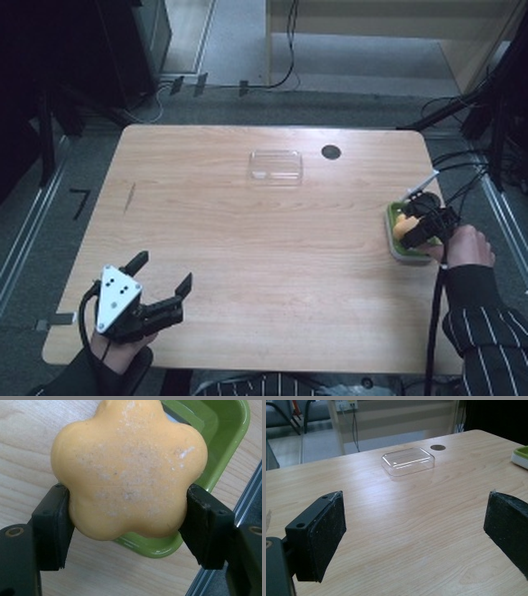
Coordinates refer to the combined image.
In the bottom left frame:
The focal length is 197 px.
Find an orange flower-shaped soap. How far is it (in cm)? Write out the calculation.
Location: (127, 466)
Edges: (69, 424), (183, 518)
Apparent size = √((183 − 69)² + (518 − 424)²) = 148 px
Real size ≈ 5.8 cm
Distance from the camera = focal length × real size ÷ apparent size = 197 × 5.8 ÷ 148 = 7.7 cm
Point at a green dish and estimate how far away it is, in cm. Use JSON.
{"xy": [211, 422], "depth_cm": 15.9}
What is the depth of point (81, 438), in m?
0.068
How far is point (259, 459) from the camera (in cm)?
18.6
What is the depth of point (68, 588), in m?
0.161
